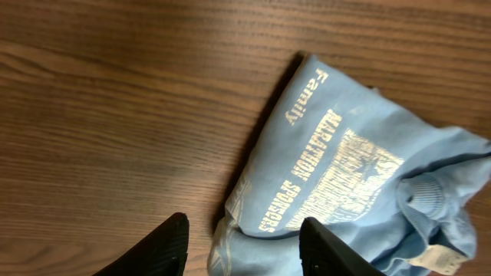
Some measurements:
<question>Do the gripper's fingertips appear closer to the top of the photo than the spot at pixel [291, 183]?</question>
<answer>no</answer>
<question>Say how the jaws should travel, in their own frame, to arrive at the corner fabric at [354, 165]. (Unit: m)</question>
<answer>right 0.076; down 0.021; forward 0.077</answer>
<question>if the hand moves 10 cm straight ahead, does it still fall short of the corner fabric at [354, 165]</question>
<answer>no</answer>
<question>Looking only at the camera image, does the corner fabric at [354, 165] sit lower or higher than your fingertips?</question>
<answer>higher</answer>
